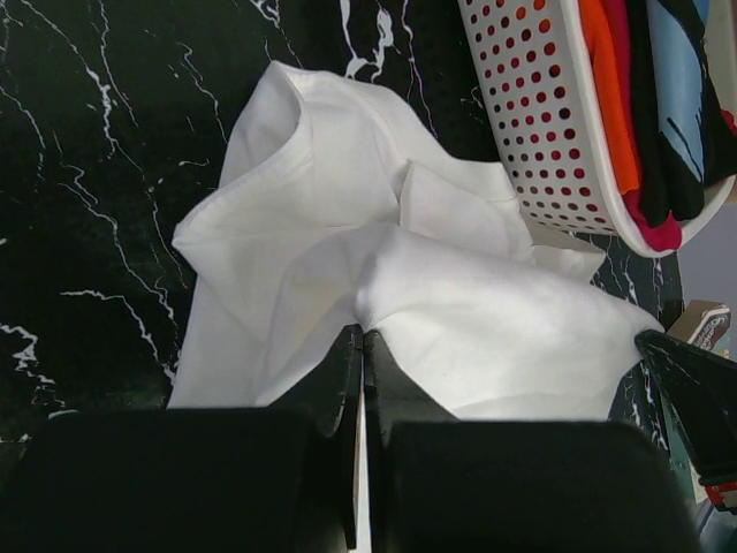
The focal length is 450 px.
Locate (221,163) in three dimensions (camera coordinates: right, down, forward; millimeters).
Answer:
(-68, -54, 204)

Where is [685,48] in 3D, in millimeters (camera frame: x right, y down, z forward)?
(145, -106, 204)

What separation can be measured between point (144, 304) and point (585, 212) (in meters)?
0.248

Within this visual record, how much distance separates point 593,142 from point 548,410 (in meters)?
0.144

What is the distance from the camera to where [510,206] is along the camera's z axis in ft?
0.974

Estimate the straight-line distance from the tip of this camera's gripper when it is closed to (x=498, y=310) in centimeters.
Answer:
5.8

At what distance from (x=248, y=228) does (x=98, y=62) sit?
8.6cm

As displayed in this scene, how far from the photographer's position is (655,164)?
227mm

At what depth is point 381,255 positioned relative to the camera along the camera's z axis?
14.4 centimetres

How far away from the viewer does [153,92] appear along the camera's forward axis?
186 millimetres

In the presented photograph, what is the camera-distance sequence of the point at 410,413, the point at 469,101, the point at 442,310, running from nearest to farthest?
1. the point at 410,413
2. the point at 442,310
3. the point at 469,101

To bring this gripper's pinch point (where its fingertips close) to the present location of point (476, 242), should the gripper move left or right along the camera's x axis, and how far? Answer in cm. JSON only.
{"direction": "right", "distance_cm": 6.4}

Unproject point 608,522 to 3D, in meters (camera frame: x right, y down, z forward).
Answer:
(0.016, 0.016, 0.030)

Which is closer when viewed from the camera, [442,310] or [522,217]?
[442,310]

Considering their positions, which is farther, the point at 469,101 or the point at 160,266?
the point at 469,101

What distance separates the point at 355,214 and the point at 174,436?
0.661 ft

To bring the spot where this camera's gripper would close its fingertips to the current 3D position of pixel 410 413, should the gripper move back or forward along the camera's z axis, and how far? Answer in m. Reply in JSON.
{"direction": "back", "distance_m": 0.068}

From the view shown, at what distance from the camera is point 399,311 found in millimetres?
150

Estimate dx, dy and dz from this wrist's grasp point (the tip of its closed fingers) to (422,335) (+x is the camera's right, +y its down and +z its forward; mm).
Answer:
(21, 1, 14)

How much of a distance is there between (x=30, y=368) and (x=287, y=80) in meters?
0.158

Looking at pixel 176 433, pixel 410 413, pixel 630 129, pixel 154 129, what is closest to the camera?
pixel 176 433

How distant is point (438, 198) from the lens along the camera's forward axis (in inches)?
10.00

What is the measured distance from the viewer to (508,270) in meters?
0.176

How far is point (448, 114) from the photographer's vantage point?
28.9 cm

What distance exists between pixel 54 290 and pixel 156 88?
92 mm

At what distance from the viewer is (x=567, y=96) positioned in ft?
0.792

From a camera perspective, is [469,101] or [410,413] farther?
[469,101]
